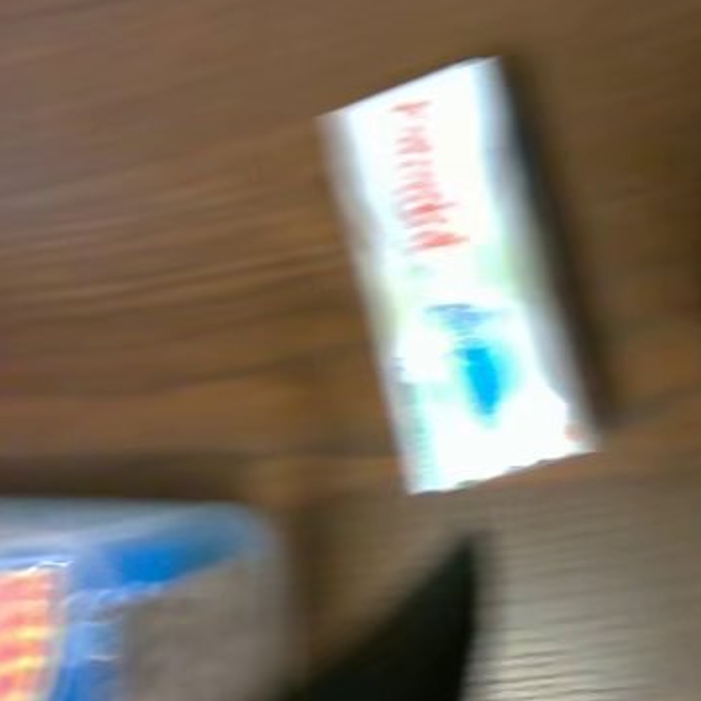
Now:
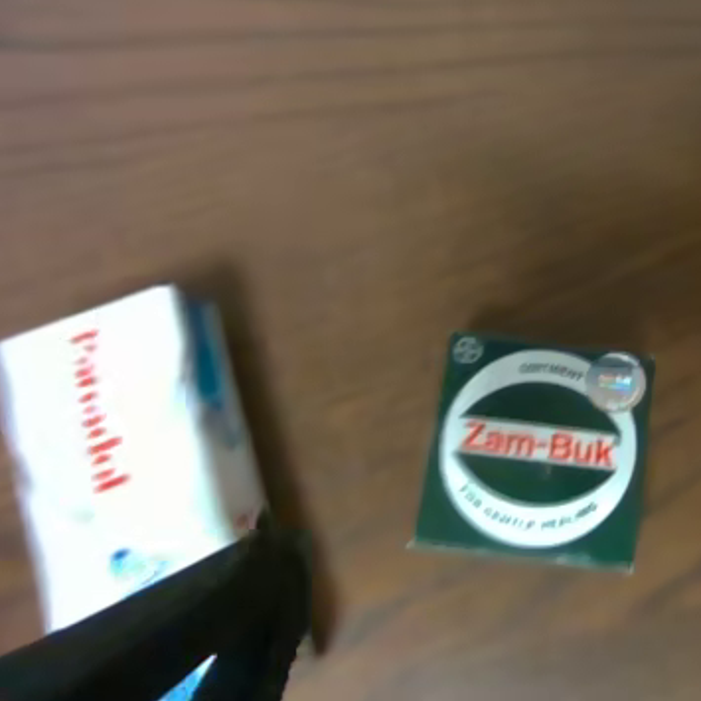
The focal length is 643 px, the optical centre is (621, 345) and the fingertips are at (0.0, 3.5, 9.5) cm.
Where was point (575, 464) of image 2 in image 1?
out of view
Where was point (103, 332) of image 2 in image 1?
[433, 102]
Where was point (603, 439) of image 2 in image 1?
out of view
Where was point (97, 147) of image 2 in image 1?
out of view
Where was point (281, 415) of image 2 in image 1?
[575, 205]
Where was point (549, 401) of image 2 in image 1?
out of view
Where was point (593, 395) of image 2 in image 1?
out of view
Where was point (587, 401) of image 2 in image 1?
out of view
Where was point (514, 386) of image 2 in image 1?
out of view
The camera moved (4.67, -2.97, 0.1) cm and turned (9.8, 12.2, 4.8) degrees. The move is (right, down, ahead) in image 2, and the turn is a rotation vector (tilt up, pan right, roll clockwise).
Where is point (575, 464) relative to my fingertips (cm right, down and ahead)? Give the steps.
Match in image 1: out of view, so can't triangulate
Depth by eye ≈ 18.1 cm
Right of the camera = (x - centre x) · depth / focal length = (575 - 621) · 18.1 / 643 = -1.3 cm
Down from the camera = (y - centre y) · depth / focal length = (464 - 345) · 18.1 / 643 = 3.3 cm
Offset = (right, down, depth) - fingertips = (-1.3, 3.3, 18.1) - (0.0, 3.5, 9.5) = (-1.3, -0.2, 8.6) cm
Between the fingers? no
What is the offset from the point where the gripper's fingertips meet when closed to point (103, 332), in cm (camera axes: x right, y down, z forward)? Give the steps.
Match in image 1: (433, 102)
Lens distortion: small
With the camera's turn undone = (433, 102) rotated by (-9.8, -12.2, -4.8) degrees = (269, 228)
Disparity in x = 269 - 103 = 166 px
Pixels from centre = 269 - 621 = -352 px
Depth = (focal length · move right - pixels from centre · move ahead) / disparity = (643 · 4.67 - (-352) · 0.1) / 166 = (3002.81 - (-35.2)) / 166 = 3038.01 / 166 = 18.3 cm
Right of the camera ≈ -15.0 cm
Down from the camera ≈ -0.4 cm
Offset = (right, down, depth) - fingertips = (-15.0, -0.4, 18.3) - (0.0, 3.5, 9.5) = (-15.0, -3.9, 8.8) cm
Between the fingers? no
